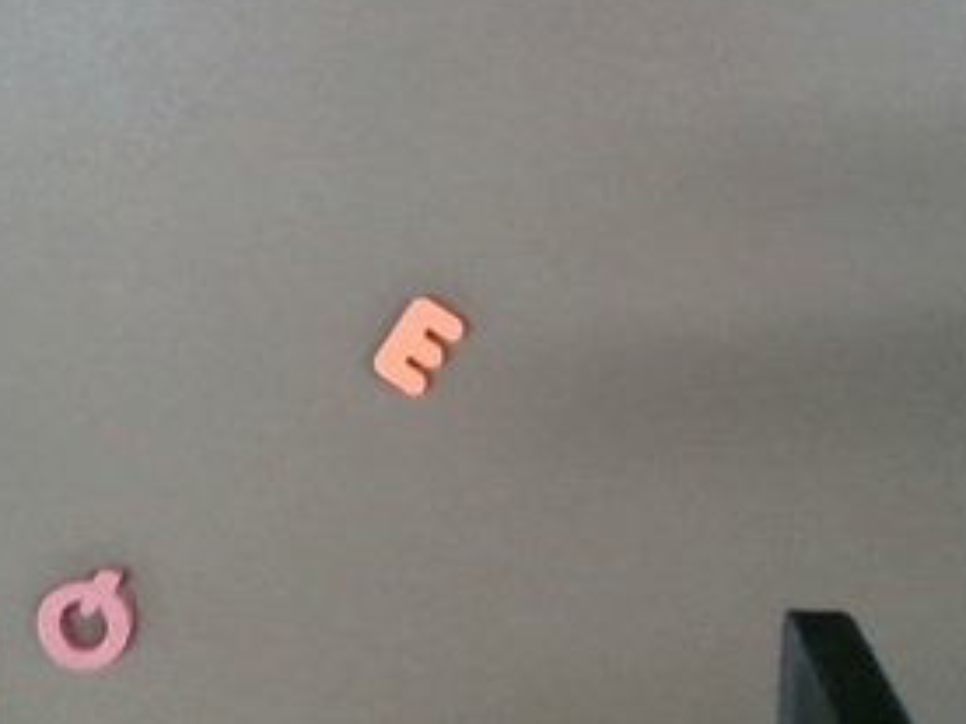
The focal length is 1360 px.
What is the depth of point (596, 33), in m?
0.474
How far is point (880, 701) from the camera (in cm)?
12.8
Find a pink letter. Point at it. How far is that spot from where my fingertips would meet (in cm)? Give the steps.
Where the fingertips would meet: pixel (384, 674), depth: about 16.4 cm
Pink letter: pixel (85, 620), depth: about 48.6 cm
Ahead = object depth - fingertip depth = 48.6 - 16.4 = 32.2 cm
Right of the fingertips: about -12.8 cm
Down from the fingertips: about 10.3 cm
Distance = sqrt(ahead^2 + right^2 + down^2) = sqrt(32.2^2 + (-12.8)^2 + 10.3^2) = 36.1 cm
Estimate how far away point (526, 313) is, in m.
0.481
